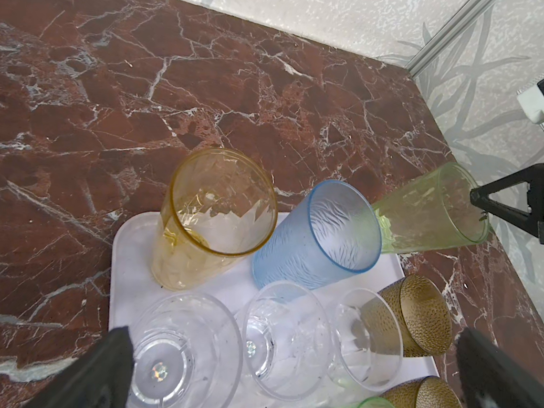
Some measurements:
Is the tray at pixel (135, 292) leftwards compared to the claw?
yes
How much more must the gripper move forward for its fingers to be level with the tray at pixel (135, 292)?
I'd say 16.0 centimetres.
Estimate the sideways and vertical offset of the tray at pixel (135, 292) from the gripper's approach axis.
Go 14.9 centimetres left and 14.7 centimetres down.
